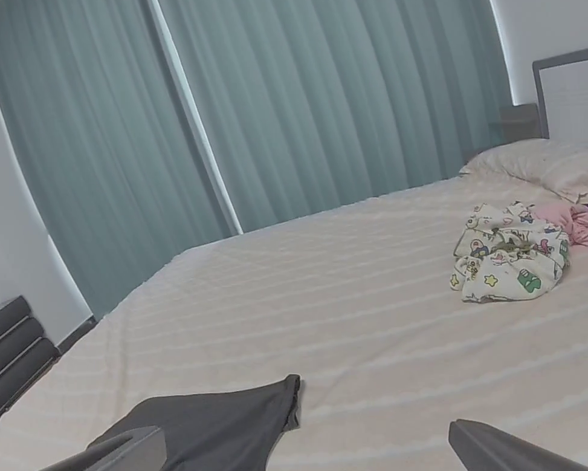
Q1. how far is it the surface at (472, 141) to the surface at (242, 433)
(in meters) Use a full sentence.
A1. distance from the surface at (472, 141) to the surface at (242, 433) is roughly 1.903 meters

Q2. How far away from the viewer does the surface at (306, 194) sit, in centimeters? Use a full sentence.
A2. The surface at (306, 194) lies at roughly 186.3 centimeters from the camera.

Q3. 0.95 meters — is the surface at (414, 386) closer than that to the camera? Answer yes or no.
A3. Yes.

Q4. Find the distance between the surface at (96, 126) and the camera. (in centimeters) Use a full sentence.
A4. The estimated depth of the surface at (96, 126) from the camera is 186.1 centimeters.

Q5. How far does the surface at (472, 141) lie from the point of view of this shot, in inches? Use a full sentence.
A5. The range from the camera to the surface at (472, 141) is 65.8 inches.

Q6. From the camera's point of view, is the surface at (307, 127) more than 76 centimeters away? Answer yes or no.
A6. Yes.

